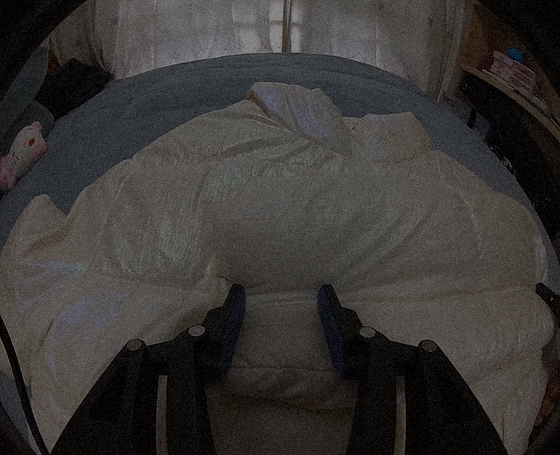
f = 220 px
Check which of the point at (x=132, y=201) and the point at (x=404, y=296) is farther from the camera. The point at (x=132, y=201).
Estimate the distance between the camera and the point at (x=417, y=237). Approximately 11.5 cm.
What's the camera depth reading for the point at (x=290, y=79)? Approximately 38.6 cm.
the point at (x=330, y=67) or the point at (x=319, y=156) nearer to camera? The point at (x=319, y=156).
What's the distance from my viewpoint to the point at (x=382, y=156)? Approximately 18.6 cm.
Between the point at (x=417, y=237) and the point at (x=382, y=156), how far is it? Approximately 10.8 cm.
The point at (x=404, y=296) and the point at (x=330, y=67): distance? Approximately 75.1 cm.
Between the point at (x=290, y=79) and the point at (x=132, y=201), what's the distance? Approximately 43.0 cm.
